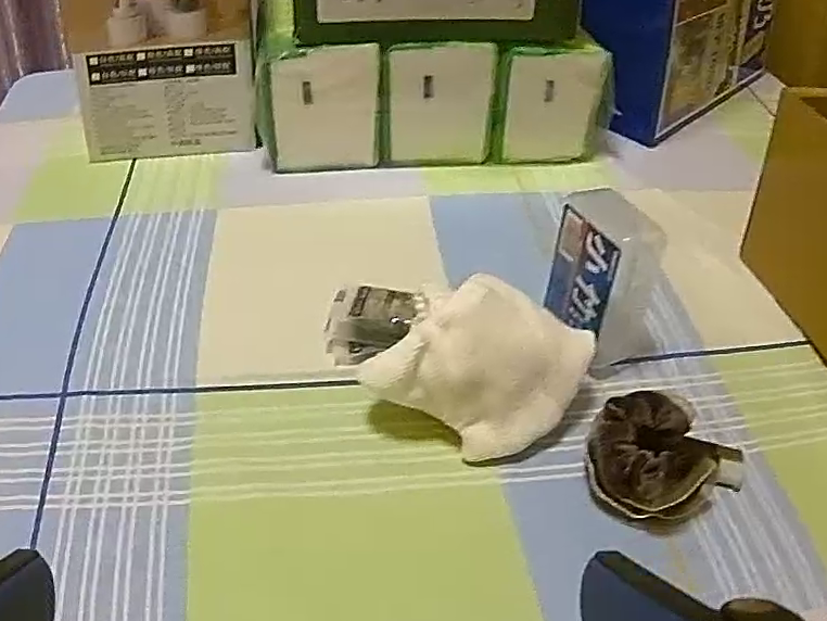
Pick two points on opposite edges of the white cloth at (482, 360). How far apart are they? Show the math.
Real size ~ 7.3 cm
Edge pixels: (440, 422), (527, 296)
Size in pixels = sqrt((527 - 440)**2 + (422 - 296)**2) = 153 px
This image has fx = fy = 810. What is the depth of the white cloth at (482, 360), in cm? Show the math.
Depth = focal length * real size / size in pixels = 810 * 7.3 / 153 = 38.6 cm
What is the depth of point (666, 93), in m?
0.590
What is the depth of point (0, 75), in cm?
149.7
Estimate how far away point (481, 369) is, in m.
0.367
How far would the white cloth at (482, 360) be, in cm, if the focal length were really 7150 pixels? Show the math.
Depth = focal length * real size / size in pixels = 7150 * 7.3 / 153 = 341.1 cm
